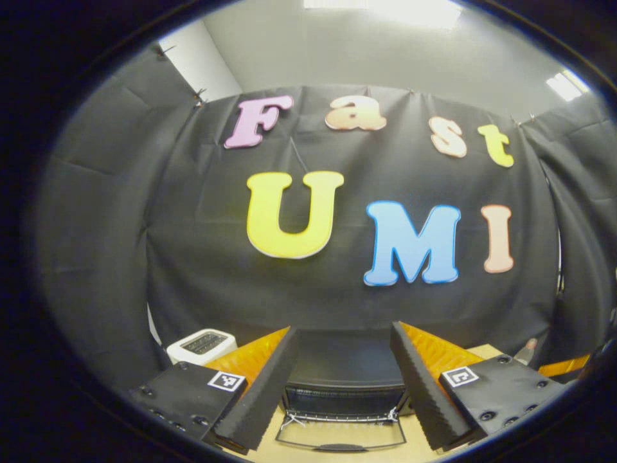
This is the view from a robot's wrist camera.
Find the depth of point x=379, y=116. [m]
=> Roughly 0.712 metres.
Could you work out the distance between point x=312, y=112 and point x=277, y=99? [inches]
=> Roughly 8.7 inches in a straight line.
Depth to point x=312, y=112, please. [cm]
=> The camera is 76.0 centimetres from point x=312, y=112.
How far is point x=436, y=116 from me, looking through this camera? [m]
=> It's about 0.678 metres away.
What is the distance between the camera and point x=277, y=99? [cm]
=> 79.7 centimetres, roughly.
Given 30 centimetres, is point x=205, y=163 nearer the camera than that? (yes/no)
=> No.
